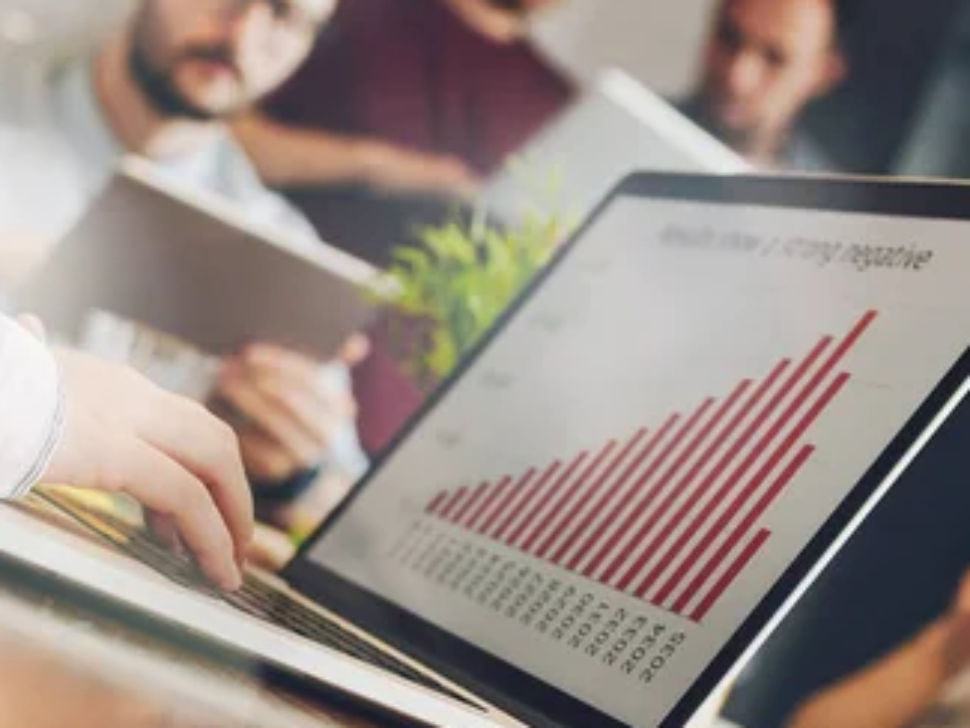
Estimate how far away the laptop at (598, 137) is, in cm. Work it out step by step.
Endpoints: (476, 207), (710, 134)
Real span: about 23.9 cm
Span in pixels = sqrt((710 - 476)^2 + (207 - 134)^2) = 245 px
Focal length: about 1530 px
Distance from the camera = focal length * real span / span in pixels = 1530 * 23.9 / 245 = 149.3 cm
